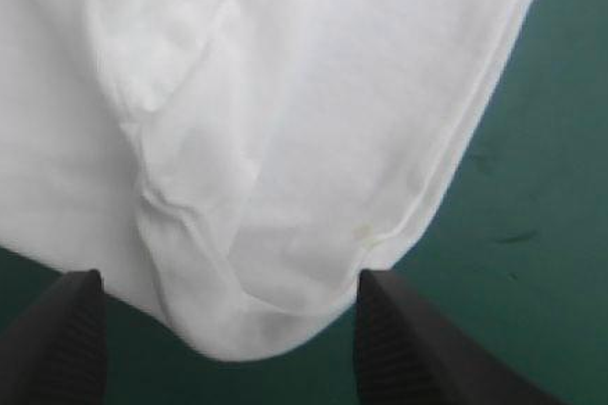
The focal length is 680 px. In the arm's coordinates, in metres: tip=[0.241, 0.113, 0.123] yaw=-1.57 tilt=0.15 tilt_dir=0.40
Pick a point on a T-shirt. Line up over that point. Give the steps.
T-shirt: pixel (260, 312)
Where the gripper would land: (232, 233)
Offset right in the picture ≈ 0.008 m
Offset up in the picture ≈ -0.017 m
Picture right, in the arm's axes = (cos(yaw), sin(yaw)) = (cos(-1.57), sin(-1.57)) = (0.001, -1.000)
Picture up, in the arm's axes = (-sin(yaw), cos(yaw)) = (1.000, 0.001)
Move = offset right × picture right + offset up × picture up = 0.008 × (0.001, -1.000) + (-0.017) × (1.000, 0.001) = (-0.017, -0.008) m
Goal = tip + move = (0.241, 0.113) + (-0.017, -0.008) = (0.224, 0.105) m
Length of the move = √((-0.017)² + (-0.008)²) = 0.019 m
Lined up already (within 0.02 m)? 0.019 < 0.02, so yes
